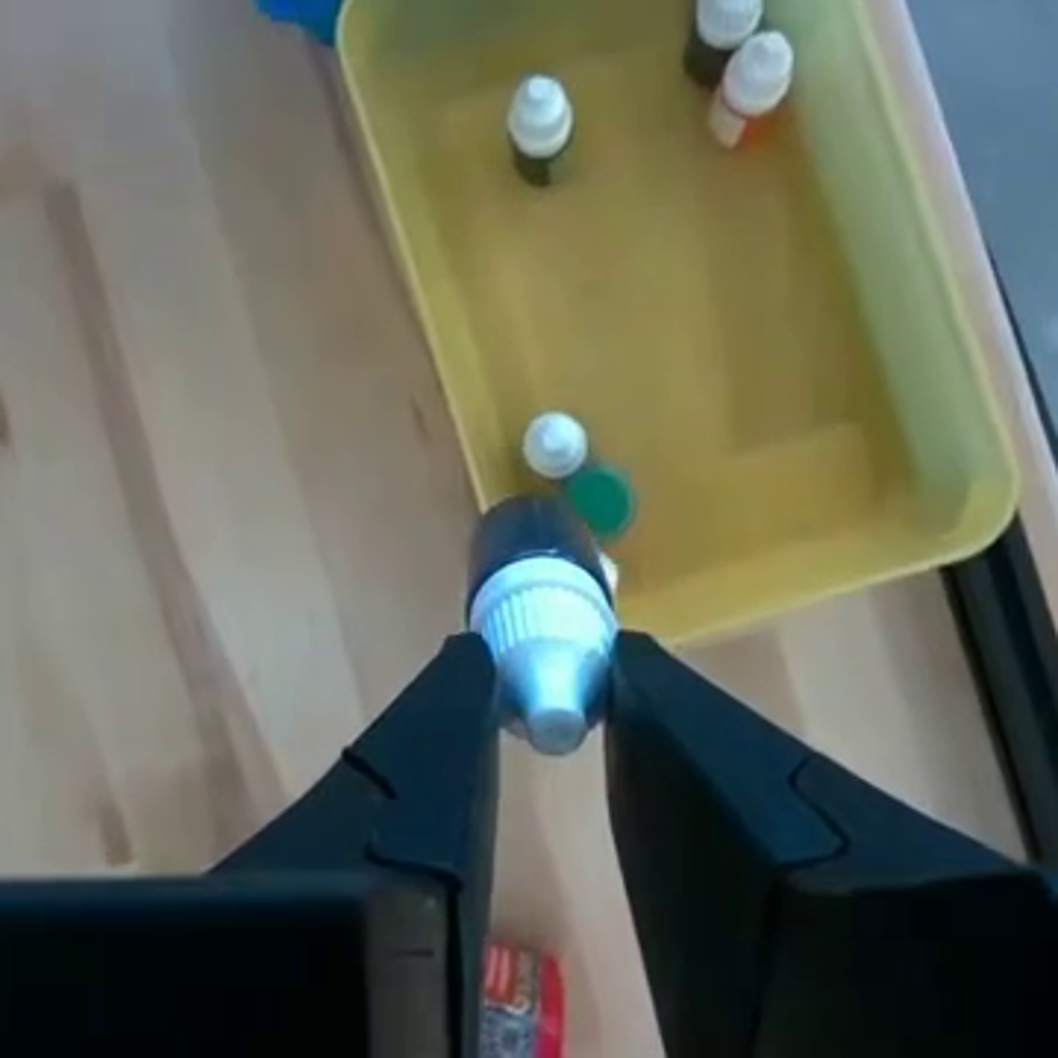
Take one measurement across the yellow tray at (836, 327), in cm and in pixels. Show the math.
Actual size: about 14.5 cm
Edges: (433, 353), (927, 191)
Apparent size = sqrt((927 - 433)^2 + (353 - 191)^2) = 520 px
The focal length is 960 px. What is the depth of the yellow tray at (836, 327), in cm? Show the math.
Depth = focal length * actual size / apparent size = 960 * 14.5 / 520 = 26.8 cm
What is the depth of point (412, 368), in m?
0.31
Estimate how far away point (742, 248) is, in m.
0.30
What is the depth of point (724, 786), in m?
0.07
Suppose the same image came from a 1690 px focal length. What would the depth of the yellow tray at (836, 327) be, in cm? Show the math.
Depth = focal length * actual size / apparent size = 1690 * 14.5 / 520 = 47.1 cm
